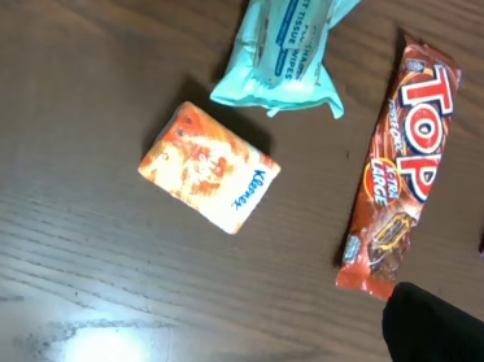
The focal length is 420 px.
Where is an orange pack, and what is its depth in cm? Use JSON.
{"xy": [203, 164], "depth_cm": 25.6}
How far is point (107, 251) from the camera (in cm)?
28.5
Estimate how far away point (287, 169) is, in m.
0.294
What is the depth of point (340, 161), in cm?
29.8
